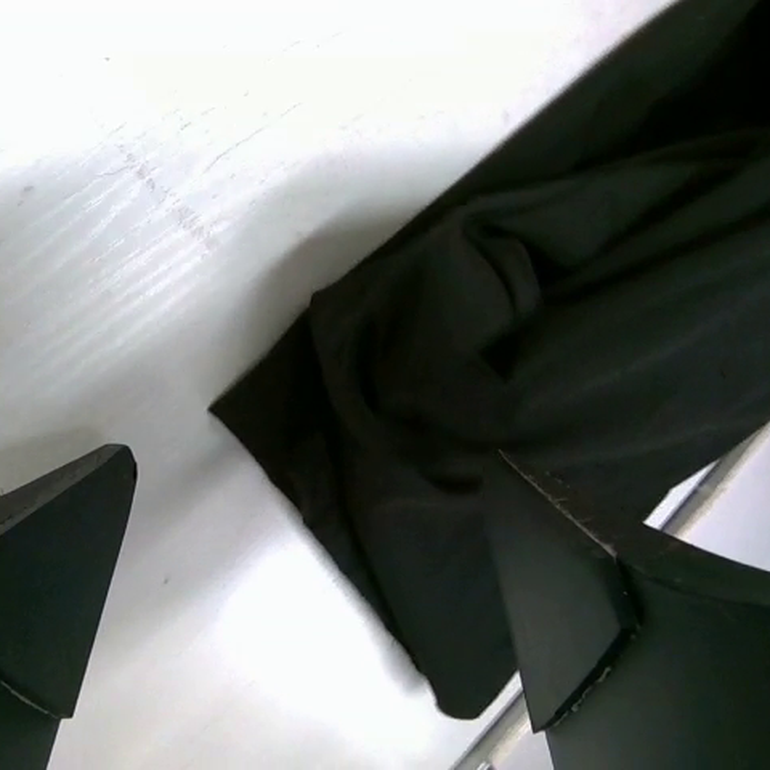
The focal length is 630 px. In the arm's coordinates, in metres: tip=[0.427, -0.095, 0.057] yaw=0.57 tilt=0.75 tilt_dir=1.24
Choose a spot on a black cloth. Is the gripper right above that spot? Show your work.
Black cloth: at (624, 289)
Where the gripper would land: (214, 392)
Gap right in the image ~ 0.150 m
Gap up in the image ~ 0.013 m
Image right, in the arm's axes = (cos(yaw), sin(yaw)) = (cos(0.57), sin(0.57)) = (0.842, 0.540)
Image up, in the arm's axes = (-sin(yaw), cos(yaw)) = (-0.540, 0.842)
Move = gap right * image right + gap up * image up = 0.150 * (0.842, 0.540) + 0.013 * (-0.540, 0.842) = (0.119, 0.092) m
New position = tip + move = (0.427, -0.095) + (0.119, 0.092) = (0.546, -0.003) m
Distance to move = sqrt(0.119**2 + 0.092**2) = 0.150 m
Lined up (within 0.02 m)? 0.150 >= 0.02, so no
